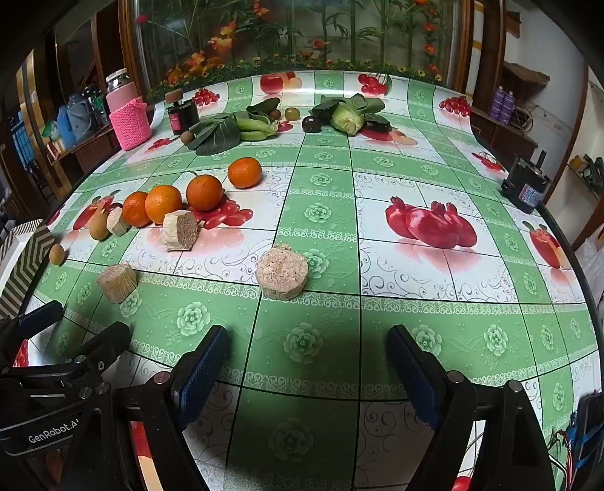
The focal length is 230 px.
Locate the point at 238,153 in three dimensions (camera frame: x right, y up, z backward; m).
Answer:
(-0.080, 0.140, -0.252)

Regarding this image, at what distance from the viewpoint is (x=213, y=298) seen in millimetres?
136

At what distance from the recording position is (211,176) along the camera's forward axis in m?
0.171

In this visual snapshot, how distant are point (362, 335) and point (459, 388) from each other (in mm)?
63

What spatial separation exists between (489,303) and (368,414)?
0.116 meters

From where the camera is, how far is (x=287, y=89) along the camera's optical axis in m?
0.385

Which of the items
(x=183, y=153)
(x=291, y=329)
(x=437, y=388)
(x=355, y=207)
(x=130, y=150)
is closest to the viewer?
(x=437, y=388)

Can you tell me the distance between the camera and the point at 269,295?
13.0 centimetres

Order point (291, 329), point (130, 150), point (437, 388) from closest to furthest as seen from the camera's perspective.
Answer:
1. point (437, 388)
2. point (291, 329)
3. point (130, 150)

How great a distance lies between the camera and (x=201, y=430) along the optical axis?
0.284ft

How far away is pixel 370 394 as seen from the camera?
10.0 centimetres

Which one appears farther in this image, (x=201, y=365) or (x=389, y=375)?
(x=389, y=375)

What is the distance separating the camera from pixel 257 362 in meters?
0.112

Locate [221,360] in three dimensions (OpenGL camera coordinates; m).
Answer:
(-0.040, -0.044, -0.101)

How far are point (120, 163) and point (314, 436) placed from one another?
49.4 centimetres

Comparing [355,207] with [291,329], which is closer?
[291,329]

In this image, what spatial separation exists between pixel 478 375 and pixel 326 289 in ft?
0.362

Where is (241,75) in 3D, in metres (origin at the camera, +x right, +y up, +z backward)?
(-0.320, 0.997, -0.862)

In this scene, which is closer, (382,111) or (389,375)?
(389,375)

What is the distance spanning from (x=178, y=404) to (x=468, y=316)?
163 mm

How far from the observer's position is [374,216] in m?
0.177

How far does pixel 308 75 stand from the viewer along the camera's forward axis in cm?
36.0

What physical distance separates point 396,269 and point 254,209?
4.68 inches
